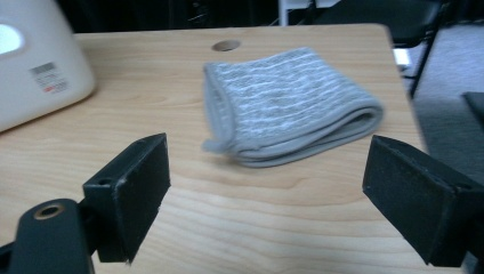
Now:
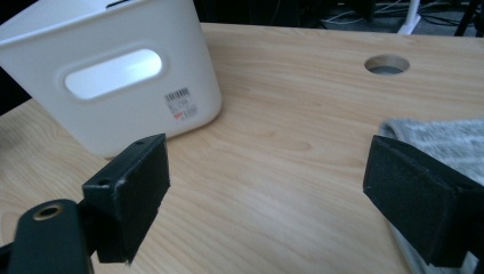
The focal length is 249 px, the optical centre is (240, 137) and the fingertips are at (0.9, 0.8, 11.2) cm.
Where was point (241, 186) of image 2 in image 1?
[109, 131]
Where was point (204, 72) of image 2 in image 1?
[68, 50]
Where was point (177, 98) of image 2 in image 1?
[43, 73]
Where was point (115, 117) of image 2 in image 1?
out of view
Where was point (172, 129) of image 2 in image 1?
[46, 103]
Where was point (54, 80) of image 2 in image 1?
out of view
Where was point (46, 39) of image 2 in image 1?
out of view
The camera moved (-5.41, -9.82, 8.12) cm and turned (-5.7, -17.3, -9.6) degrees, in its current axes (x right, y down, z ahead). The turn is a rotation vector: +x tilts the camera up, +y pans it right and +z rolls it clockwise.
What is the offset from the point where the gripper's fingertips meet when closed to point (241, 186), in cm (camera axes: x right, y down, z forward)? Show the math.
Match in image 1: (109, 131)
Lens distortion: small
Without the rotation = (109, 131) rotated by (5.7, 17.3, 9.6) degrees = (197, 94)
Disparity in y = 94 - 186 = -92 px
Pixels from centre = 94 - 137 = -43 px
Depth = (focal length · move down - pixels from centre · move ahead) / disparity = (249 · (-9.82) - (-43) · 8.12) / (-92) = (-2445.18 - (-349.16)) / (-92) = -2096.02 / (-92) = 22.8 cm
Right of the camera = (x - centre x) · depth / focal length = (241 - 240) · 22.8 / 249 = 0.1 cm
Down from the camera = (y - centre y) · depth / focal length = (186 - 137) · 22.8 / 249 = 4.5 cm
From the fingertips = (right, down, depth) - fingertips = (0.1, 4.5, 22.8) - (0.9, 0.8, 11.2) = (-0.8, 3.7, 11.6) cm
Is that point where the fingertips would close? no
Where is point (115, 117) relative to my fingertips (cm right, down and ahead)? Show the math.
Match in image 1: out of view, so can't triangulate
Estimated depth ≈ 24.7 cm
Right of the camera ≈ -12.5 cm
Down from the camera ≈ -2.1 cm
From the fingertips = (right, down, depth) - fingertips = (-12.5, -2.1, 24.7) - (0.9, 0.8, 11.2) = (-13.4, -2.9, 13.5) cm
Is that point where the fingertips would close? no
